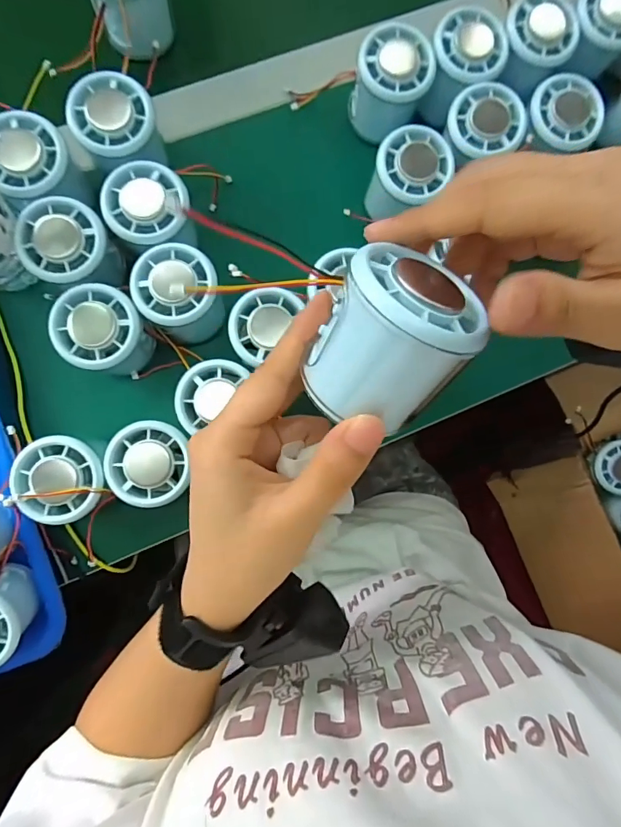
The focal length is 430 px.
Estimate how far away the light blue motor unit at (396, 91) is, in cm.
34.2
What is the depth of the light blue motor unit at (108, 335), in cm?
31.5
